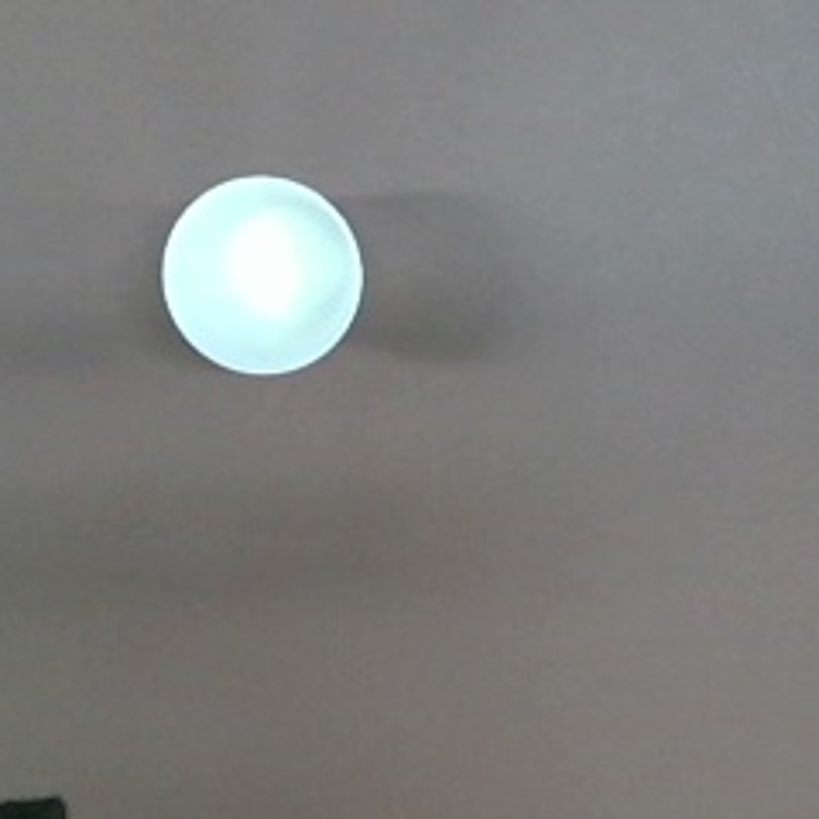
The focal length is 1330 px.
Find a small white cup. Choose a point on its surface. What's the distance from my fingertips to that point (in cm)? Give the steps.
Where the fingertips would meet: pixel (462, 817), depth ≈ 16.4 cm
Small white cup: pixel (262, 279), depth ≈ 50.9 cm
Ahead = object depth - fingertip depth = 50.9 - 16.4 = 34.5 cm
Right of the fingertips ≈ -9.9 cm
Down from the fingertips ≈ -8.1 cm
Total distance = √(ahead² + right² + down²) = √(34.5² + (-9.9)² + (-8.1)²) = 36.8 cm
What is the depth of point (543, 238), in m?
0.588
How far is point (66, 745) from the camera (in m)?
0.607
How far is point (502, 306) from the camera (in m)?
0.590
